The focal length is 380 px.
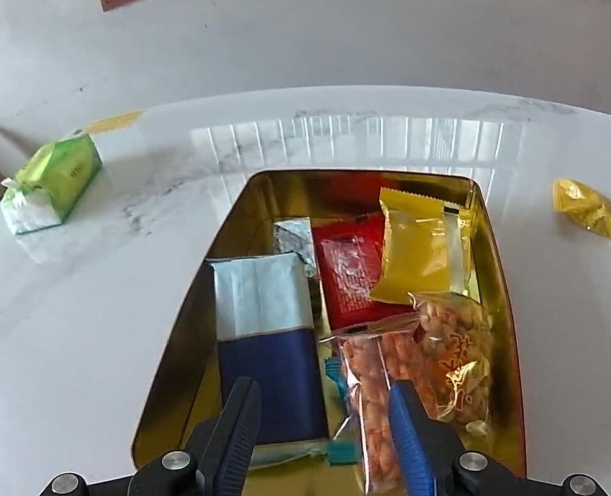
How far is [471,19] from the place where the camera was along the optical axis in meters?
0.892

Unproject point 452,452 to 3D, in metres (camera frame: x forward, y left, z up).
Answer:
(0.073, -0.033, -0.046)

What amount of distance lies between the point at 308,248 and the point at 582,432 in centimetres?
21.0

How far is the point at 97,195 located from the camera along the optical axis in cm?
42.1

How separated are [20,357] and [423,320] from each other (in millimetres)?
322

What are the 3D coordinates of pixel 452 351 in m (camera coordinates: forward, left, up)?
(0.185, -0.078, -0.054)

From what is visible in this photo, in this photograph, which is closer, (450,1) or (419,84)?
(450,1)

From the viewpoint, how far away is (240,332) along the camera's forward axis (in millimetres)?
200

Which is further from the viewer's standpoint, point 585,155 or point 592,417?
point 585,155

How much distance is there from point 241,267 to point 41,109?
1485 millimetres

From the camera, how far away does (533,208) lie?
1.014ft

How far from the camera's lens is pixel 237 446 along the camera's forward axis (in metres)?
0.082

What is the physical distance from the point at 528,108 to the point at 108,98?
1.262 meters

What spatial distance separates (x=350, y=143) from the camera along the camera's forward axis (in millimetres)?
421

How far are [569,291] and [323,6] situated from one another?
1015 millimetres

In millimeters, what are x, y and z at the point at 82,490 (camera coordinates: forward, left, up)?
(59, 49, -50)

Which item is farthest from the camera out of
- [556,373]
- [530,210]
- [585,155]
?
[585,155]

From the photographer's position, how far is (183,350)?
0.196 metres

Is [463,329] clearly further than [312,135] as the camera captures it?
No

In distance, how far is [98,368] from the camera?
23.7 centimetres

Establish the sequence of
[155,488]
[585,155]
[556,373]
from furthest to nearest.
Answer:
[585,155] → [556,373] → [155,488]

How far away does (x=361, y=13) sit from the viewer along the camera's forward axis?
93.4 centimetres

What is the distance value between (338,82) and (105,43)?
2.572ft
